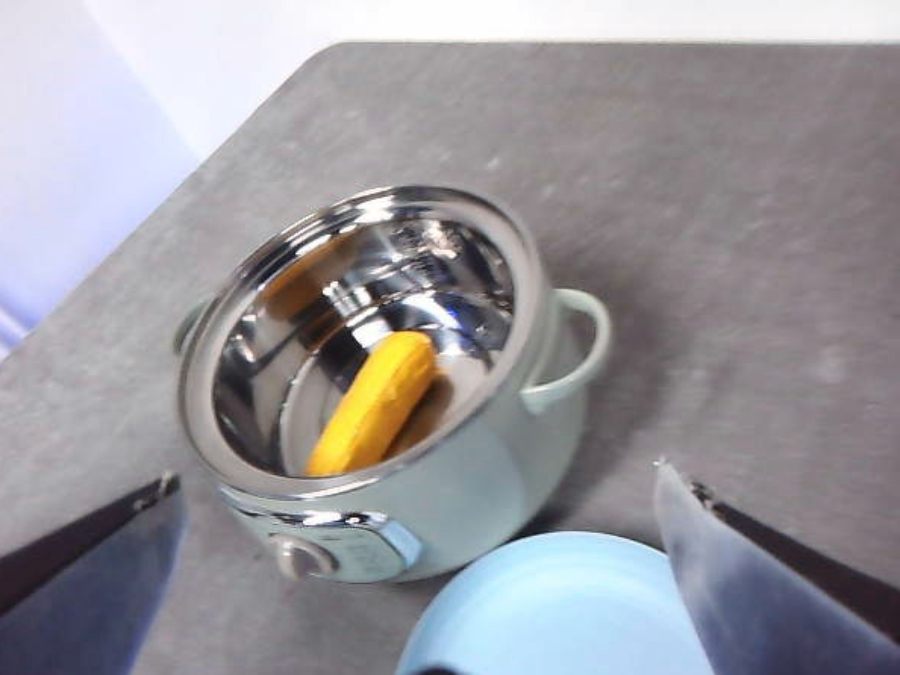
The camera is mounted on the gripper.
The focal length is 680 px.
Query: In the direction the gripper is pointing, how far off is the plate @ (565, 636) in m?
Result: Depth-wise, along the approach, the plate lies in front of the fingers by 0.186 meters.
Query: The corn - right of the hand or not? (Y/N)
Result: N
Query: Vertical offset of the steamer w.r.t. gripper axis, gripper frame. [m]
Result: In gripper coordinates, the vertical delta from the gripper's pointing axis to the steamer is 0.125 meters down.
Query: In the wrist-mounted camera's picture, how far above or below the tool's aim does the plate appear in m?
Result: For the arm to point straight at the plate, its up/down shift in the gripper's own frame is 0.210 meters down.
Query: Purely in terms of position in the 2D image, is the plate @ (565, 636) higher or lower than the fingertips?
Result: In the 2D image, the plate @ (565, 636) appears lower than the fingertips.
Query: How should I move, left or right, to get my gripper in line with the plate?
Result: To reach the plate, the hand has to go right.
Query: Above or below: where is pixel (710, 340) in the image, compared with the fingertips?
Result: In the image, pixel (710, 340) is above the fingertips.
